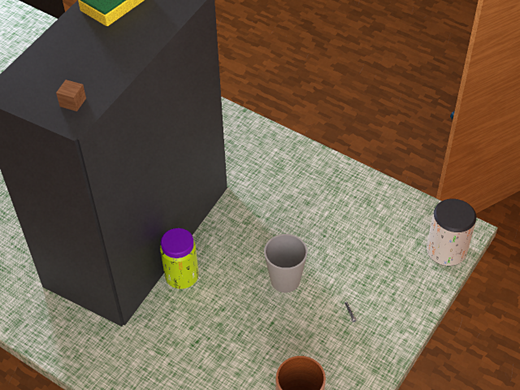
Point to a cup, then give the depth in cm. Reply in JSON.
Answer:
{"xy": [285, 257], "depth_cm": 163.9}

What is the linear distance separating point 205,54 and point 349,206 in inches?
17.87

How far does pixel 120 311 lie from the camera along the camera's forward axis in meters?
1.560

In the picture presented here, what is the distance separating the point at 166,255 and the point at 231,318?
0.521ft

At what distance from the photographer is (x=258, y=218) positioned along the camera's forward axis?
5.698 ft

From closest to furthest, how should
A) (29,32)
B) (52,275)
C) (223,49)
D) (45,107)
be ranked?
(45,107) < (52,275) < (29,32) < (223,49)

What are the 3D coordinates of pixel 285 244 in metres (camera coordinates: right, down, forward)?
(0.045, 0.088, 1.617)

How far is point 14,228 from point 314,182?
58.0cm

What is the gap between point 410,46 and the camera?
10.320ft

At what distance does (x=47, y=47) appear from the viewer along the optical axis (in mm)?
1342

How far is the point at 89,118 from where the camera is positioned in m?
1.250

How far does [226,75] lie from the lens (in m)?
3.071

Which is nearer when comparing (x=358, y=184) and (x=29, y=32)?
(x=358, y=184)

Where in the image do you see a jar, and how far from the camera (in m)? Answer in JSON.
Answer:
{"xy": [179, 258], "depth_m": 1.567}

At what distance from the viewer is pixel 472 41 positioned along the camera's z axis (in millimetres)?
2068

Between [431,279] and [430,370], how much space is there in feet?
2.601

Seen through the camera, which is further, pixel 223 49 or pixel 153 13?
pixel 223 49

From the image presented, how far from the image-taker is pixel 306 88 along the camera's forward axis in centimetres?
302.4

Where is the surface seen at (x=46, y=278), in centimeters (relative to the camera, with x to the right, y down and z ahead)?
(-37.3, 14.6, 160.8)
